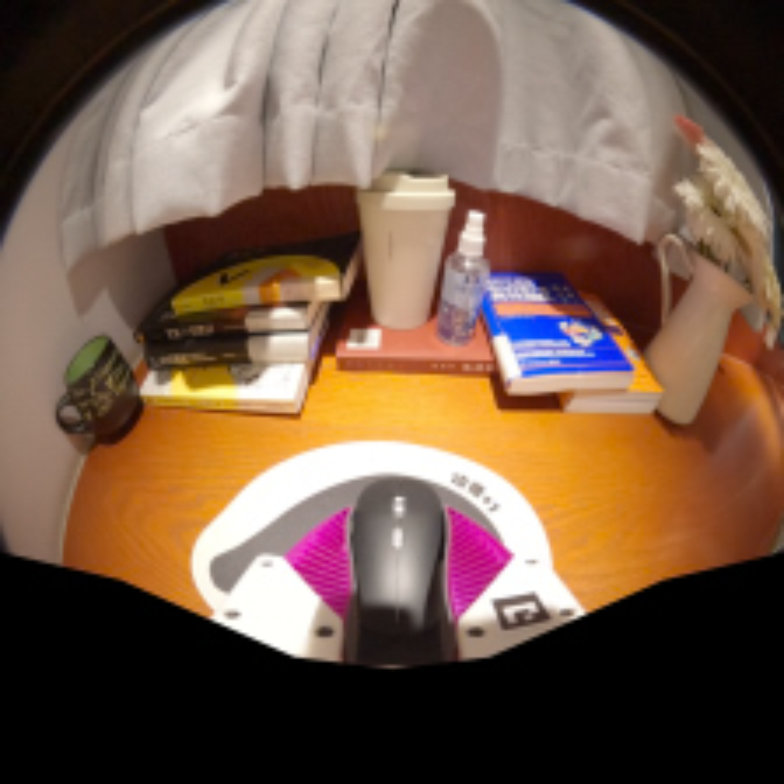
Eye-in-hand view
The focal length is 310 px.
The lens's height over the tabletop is 21.4cm.
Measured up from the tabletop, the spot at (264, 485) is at 0.0cm.
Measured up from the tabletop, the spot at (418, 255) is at 11.2cm.
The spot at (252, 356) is 3.9cm above the tabletop.
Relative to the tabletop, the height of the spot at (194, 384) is 2.2cm.
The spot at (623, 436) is 0.0cm above the tabletop.
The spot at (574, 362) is 5.4cm above the tabletop.
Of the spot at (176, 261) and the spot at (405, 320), the spot at (405, 320) is lower.
